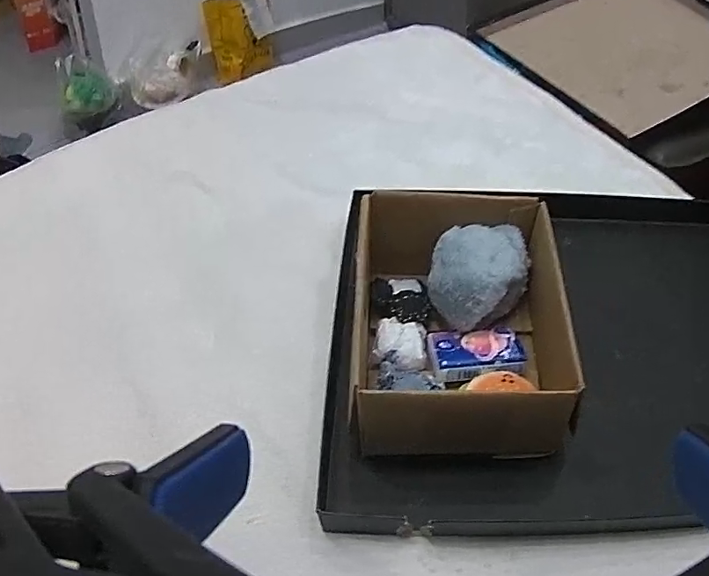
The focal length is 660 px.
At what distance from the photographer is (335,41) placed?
6.258 ft

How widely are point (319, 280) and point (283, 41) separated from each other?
1384mm

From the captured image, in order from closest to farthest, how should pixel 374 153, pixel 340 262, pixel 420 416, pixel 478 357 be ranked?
pixel 420 416, pixel 478 357, pixel 340 262, pixel 374 153

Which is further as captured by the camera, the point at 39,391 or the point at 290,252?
the point at 290,252

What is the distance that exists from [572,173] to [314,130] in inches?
12.48

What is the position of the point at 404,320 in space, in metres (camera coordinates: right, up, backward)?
(0.040, -0.026, -0.533)

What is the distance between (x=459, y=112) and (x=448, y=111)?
15 mm

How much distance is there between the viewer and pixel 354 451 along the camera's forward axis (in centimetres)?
49.4

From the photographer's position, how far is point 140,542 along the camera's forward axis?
0.08 m

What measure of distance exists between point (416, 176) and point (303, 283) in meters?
0.20

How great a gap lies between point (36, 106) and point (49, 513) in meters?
1.99

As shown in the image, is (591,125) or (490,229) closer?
(490,229)

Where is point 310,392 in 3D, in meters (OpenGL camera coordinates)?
(-0.037, -0.086, -0.540)

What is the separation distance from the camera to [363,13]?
1914 mm

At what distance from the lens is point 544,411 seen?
16.60 inches

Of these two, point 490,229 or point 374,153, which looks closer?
point 490,229

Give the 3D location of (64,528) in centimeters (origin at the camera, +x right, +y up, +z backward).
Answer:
(-4.5, -3.6, -8.8)

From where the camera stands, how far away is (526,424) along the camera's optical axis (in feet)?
1.42

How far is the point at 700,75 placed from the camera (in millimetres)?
851

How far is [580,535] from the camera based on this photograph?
43.3 cm

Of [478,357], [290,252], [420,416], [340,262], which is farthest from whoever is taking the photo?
[290,252]

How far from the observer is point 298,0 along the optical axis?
70.06 inches

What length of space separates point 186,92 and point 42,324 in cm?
119.3
